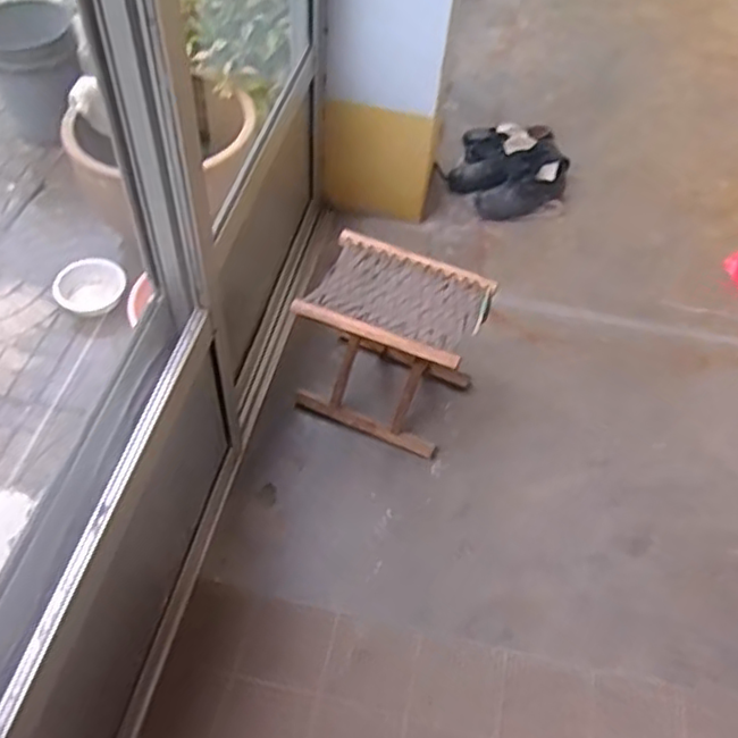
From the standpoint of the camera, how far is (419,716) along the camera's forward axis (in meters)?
1.179

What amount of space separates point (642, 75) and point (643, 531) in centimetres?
155.7

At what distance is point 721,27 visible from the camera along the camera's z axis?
2.446 meters

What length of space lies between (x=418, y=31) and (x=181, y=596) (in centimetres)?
117.3

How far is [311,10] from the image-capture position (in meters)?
1.416

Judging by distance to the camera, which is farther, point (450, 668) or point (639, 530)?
point (639, 530)

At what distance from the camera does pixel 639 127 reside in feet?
6.954

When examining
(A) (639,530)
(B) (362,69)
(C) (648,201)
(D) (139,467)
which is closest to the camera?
(D) (139,467)

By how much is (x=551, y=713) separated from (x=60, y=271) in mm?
1683

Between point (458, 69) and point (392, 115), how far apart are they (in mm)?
769

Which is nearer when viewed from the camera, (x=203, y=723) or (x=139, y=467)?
(x=139, y=467)

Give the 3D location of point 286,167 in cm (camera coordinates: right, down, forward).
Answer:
(-17.6, -43.1, 156.9)

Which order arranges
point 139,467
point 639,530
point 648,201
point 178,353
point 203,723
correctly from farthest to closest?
point 648,201, point 639,530, point 203,723, point 178,353, point 139,467

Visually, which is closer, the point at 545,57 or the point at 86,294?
the point at 86,294

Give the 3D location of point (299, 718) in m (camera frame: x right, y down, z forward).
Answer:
(-0.113, 0.564, 1.185)

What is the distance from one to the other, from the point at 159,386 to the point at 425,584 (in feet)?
2.035

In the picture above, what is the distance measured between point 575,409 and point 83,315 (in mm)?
1368

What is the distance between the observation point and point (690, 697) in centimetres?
121.9

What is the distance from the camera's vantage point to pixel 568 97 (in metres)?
2.202

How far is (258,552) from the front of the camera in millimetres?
1356

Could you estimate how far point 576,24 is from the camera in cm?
247.4

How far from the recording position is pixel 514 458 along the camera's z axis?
149.2 cm

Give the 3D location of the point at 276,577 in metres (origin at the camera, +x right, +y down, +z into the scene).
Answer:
(-0.168, 0.377, 1.328)
